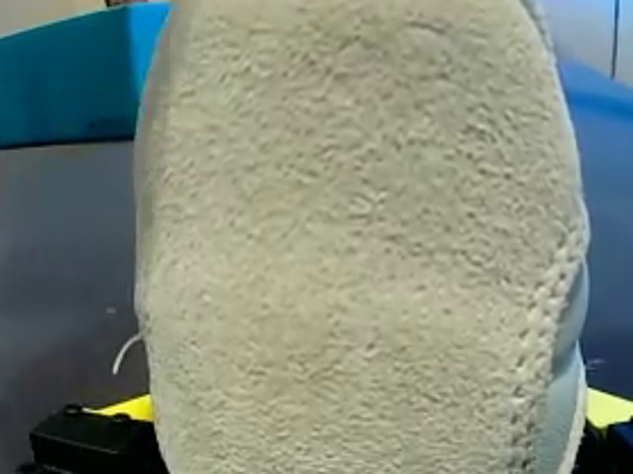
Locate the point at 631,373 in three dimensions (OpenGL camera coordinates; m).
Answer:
(0.109, -0.051, -0.138)

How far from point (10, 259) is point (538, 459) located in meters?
0.29

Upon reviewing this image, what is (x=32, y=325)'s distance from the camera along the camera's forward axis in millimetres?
194

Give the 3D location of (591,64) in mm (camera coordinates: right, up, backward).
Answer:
(1245, 788, -1838)

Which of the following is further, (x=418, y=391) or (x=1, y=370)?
(x=1, y=370)

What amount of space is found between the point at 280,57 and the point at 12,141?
0.61m

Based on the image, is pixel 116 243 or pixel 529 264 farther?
pixel 116 243

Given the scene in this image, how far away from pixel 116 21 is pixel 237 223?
46.3 cm

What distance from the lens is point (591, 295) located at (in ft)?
0.59

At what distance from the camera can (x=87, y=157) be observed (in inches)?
17.16

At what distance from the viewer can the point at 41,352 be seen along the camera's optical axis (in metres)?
0.18

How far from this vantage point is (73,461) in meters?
0.07

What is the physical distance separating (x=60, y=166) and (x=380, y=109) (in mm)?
454

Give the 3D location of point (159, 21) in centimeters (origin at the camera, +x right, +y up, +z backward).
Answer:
(-18.0, 23.2, -47.3)

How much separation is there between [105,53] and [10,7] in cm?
202.5

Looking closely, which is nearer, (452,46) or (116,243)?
(452,46)

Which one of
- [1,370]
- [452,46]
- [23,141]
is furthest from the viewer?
[23,141]

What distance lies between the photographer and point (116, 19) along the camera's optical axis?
41.8 centimetres

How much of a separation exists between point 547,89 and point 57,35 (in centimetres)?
53.2

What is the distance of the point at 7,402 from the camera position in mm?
149

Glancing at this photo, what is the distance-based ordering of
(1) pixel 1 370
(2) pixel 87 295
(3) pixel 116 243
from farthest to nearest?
(3) pixel 116 243
(2) pixel 87 295
(1) pixel 1 370

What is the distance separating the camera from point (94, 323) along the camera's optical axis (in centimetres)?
19.5

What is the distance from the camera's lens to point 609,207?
255 millimetres
